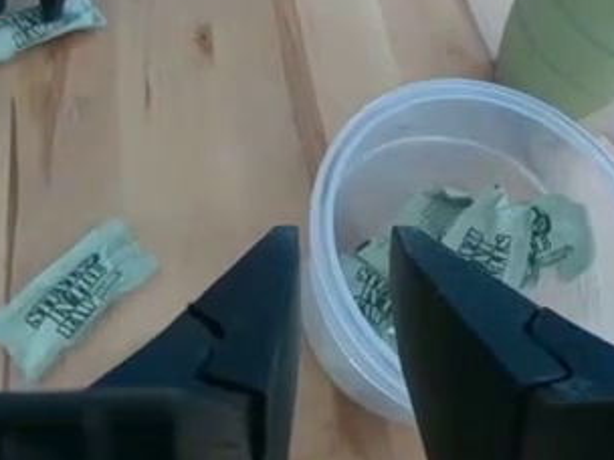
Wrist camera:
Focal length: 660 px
Input: If you had to point to where the pale green sachet at x=47, y=317 is, would you point right or left of centre?
Output: Left.
Input: In an unaltered print of this photo, which half, right or left, should you tell a friend to check for the pale green sachet at x=47, y=317?
Output: Left.
